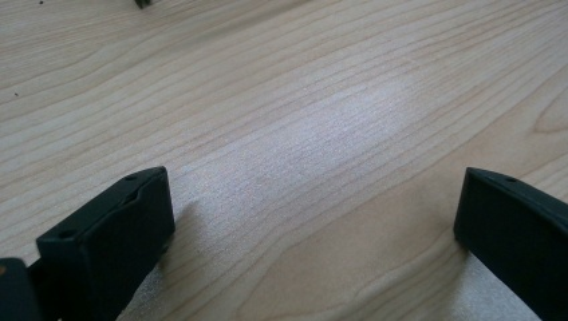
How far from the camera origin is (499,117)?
116mm

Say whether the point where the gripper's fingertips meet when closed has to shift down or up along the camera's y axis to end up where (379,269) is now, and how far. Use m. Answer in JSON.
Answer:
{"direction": "down", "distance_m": 0.028}

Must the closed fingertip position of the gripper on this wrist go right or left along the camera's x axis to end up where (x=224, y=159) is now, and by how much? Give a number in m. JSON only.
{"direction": "left", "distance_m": 0.032}

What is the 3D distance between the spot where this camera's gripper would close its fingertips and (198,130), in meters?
0.047

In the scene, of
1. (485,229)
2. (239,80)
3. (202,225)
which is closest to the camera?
(485,229)

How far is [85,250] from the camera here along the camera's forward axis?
5.5 cm

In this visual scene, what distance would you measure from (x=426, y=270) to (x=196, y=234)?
75mm

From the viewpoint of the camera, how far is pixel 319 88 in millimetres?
122

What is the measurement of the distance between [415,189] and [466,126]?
3.7 centimetres

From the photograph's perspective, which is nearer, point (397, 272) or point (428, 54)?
point (397, 272)

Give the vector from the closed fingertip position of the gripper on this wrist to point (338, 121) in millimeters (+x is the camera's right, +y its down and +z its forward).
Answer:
(11, -22, 3)

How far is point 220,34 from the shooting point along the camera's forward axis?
0.448 ft

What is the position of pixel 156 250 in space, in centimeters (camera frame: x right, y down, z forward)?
(-3.4, 2.4, 7.7)

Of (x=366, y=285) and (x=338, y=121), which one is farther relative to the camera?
(x=338, y=121)

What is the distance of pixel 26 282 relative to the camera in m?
0.047

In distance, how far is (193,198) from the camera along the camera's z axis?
0.331 feet

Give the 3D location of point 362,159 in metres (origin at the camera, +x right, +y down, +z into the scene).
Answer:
(0.030, 0.000, 0.108)

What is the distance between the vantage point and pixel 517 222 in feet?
0.213

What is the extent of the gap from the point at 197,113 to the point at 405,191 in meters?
0.084

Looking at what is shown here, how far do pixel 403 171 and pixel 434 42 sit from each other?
72 mm

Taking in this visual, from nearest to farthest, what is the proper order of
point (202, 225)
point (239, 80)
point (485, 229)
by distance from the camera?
point (485, 229), point (202, 225), point (239, 80)

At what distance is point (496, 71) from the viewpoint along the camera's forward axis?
0.127 meters

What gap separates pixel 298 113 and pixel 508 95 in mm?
89

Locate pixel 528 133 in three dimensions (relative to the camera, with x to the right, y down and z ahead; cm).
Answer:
(9.6, -1.1, 11.3)

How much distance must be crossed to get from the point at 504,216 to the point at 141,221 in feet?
0.287

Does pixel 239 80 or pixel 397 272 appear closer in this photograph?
pixel 397 272

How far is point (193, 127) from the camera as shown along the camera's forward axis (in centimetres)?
11.4
